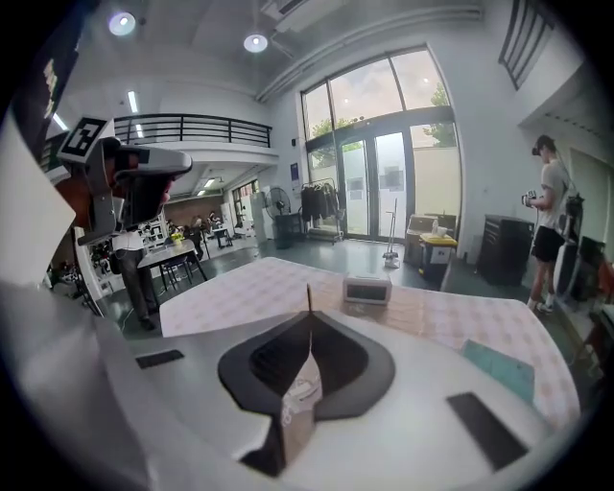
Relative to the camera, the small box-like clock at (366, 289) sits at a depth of 36.6 cm.
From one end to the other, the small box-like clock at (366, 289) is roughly 13.3 cm.
